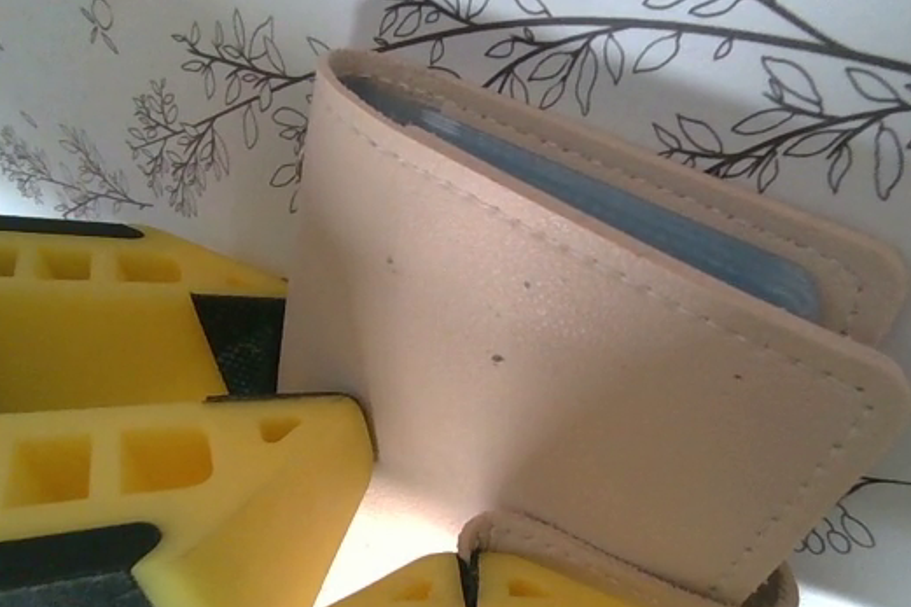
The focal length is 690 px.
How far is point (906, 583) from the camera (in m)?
0.084
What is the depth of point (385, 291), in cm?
8.7
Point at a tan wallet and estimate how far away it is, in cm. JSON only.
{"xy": [602, 347], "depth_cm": 7.4}
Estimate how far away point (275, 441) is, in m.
0.091
